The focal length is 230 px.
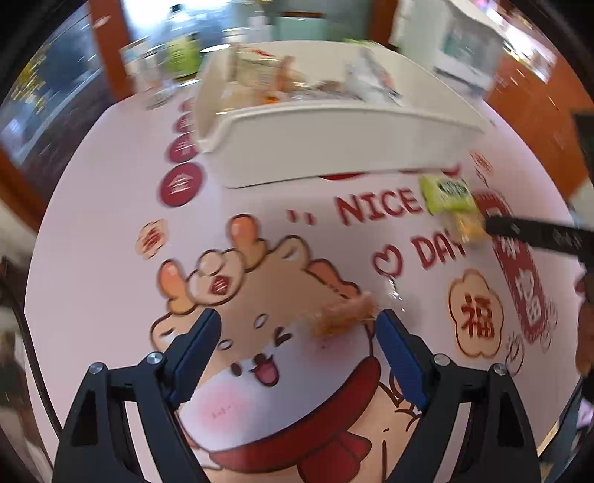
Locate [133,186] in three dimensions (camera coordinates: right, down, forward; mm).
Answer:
(-193, -78, 214)

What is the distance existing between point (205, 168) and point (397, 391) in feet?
0.893

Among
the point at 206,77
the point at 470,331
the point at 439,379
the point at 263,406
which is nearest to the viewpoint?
the point at 439,379

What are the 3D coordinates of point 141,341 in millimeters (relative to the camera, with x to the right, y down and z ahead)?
(-124, 72, 144)

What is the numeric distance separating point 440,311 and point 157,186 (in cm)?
30.4

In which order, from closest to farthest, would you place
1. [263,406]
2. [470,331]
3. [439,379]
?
[439,379], [263,406], [470,331]

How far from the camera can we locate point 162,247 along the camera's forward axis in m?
0.180

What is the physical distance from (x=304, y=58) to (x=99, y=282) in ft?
1.337

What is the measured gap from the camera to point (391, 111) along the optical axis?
0.144 m

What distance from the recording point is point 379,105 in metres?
0.141

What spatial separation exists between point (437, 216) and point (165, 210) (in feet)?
0.904

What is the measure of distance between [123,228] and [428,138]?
322 mm

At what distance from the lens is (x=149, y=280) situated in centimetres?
16.6

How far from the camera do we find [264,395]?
13.3 cm

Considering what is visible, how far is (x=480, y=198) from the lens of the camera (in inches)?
8.65

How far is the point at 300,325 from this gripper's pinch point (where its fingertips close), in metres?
0.031

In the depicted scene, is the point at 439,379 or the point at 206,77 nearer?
the point at 439,379

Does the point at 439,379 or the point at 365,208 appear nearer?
the point at 439,379

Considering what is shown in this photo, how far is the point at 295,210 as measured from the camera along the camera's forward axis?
0.198 meters

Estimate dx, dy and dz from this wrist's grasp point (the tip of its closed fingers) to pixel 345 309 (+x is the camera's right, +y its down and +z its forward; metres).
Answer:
(0.033, 0.003, 0.014)

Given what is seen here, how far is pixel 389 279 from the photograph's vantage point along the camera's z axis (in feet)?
0.566

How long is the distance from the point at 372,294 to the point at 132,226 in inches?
9.24

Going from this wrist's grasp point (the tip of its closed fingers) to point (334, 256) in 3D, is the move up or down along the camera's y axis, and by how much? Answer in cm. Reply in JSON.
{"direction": "up", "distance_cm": 3.1}

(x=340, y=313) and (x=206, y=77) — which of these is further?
(x=206, y=77)

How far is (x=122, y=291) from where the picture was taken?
0.160 metres

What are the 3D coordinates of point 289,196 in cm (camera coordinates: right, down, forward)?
(-0.6, -5.0, 20.5)

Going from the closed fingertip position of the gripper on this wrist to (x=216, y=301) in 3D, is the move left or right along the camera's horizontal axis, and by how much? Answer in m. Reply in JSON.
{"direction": "left", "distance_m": 0.059}
